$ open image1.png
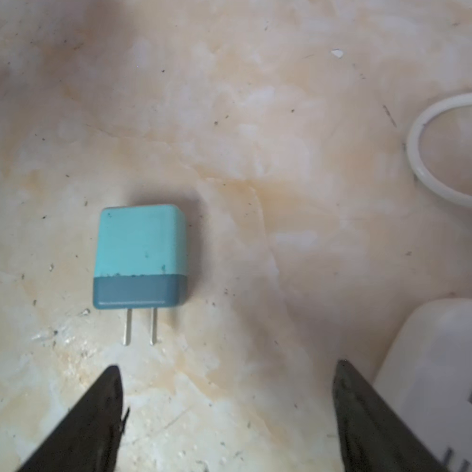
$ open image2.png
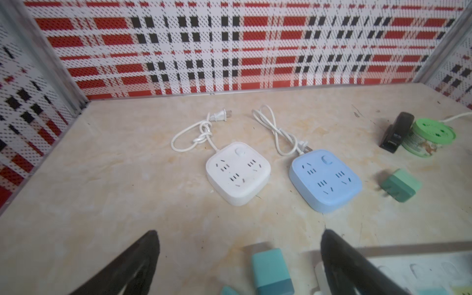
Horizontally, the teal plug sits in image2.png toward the right.
